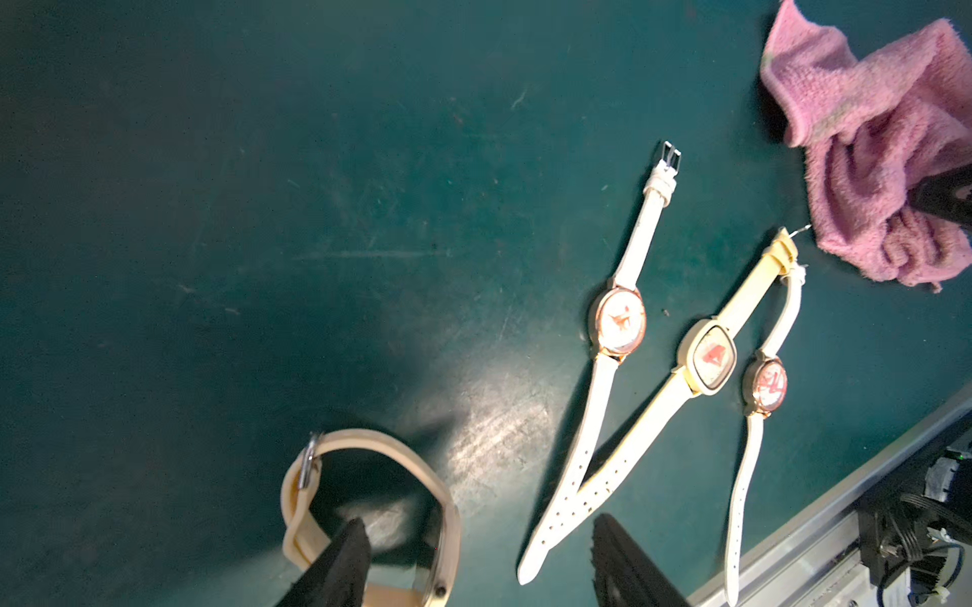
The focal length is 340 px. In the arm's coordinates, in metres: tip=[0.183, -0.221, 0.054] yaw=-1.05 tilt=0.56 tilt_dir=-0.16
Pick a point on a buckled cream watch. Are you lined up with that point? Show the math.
Buckled cream watch: pixel (615, 321)
Where the gripper would land: (439, 458)
Gap right in the image ≈ 0.081 m
Gap up in the image ≈ 0.050 m
Image right, in the arm's axes = (cos(yaw), sin(yaw)) = (cos(-1.05), sin(-1.05)) = (0.498, -0.867)
Image up, in the arm's axes = (-sin(yaw), cos(yaw)) = (0.867, 0.498)
Move = gap right × image right + gap up × image up = 0.081 × (0.498, -0.867) + 0.050 × (0.867, 0.498) = (0.084, -0.045) m
Target = tip + move = (0.183, -0.221) + (0.084, -0.045) = (0.267, -0.266) m
Length of the move = √(0.084² + (-0.045)²) = 0.095 m
Lined up (within 0.02 m)? 0.095 ≥ 0.02, so no
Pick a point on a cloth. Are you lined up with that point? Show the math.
Cloth: pixel (879, 115)
Where the gripper would land: (439, 458)
Gap right in the image ≈ 0.264 m
Gap up in the image ≈ 0.165 m
Image right, in the arm's axes = (cos(yaw), sin(yaw)) = (cos(-1.05), sin(-1.05)) = (0.498, -0.867)
Image up, in the arm's axes = (-sin(yaw), cos(yaw)) = (0.867, 0.498)
Move = gap right × image right + gap up × image up = 0.264 × (0.498, -0.867) + 0.165 × (0.867, 0.498) = (0.275, -0.147) m
Target = tip + move = (0.183, -0.221) + (0.275, -0.147) = (0.458, -0.368) m
Length of the move = √(0.275² + (-0.147)²) = 0.312 m
Lined up (within 0.02 m)? 0.312 ≥ 0.02, so no
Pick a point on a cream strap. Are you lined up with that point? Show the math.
Cream strap: pixel (305, 540)
Where the gripper would land: (439, 458)
Gap right in the image ≈ -0.048 m
Gap up in the image ≈ -0.015 m
Image right, in the arm's axes = (cos(yaw), sin(yaw)) = (cos(-1.05), sin(-1.05)) = (0.498, -0.867)
Image up, in the arm's axes = (-sin(yaw), cos(yaw)) = (0.867, 0.498)
Move = gap right × image right + gap up × image up = -0.048 × (0.498, -0.867) + (-0.015) × (0.867, 0.498) = (-0.037, 0.034) m
Target = tip + move = (0.183, -0.221) + (-0.037, 0.034) = (0.146, -0.187) m
Length of the move = √((-0.037)² + 0.034²) = 0.050 m
Lined up (within 0.02 m)? 0.050 ≥ 0.02, so no
